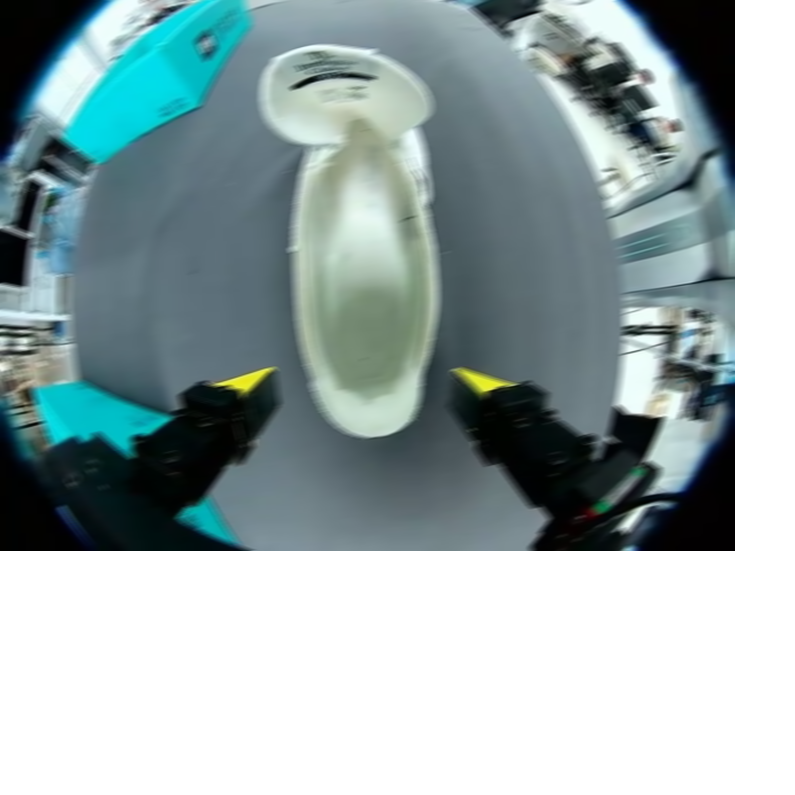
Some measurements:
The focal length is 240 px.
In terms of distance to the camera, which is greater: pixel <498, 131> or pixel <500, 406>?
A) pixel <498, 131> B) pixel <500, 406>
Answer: A)
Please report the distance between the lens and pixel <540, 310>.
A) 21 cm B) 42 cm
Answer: A)
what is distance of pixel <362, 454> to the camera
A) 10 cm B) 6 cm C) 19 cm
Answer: C)
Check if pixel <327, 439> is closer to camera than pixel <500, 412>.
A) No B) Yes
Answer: A)
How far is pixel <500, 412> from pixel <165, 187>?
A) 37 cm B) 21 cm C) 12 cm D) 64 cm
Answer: A)
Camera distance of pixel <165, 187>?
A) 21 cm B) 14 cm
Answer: A)
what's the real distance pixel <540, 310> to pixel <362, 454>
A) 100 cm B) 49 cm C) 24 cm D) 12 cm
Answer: C)
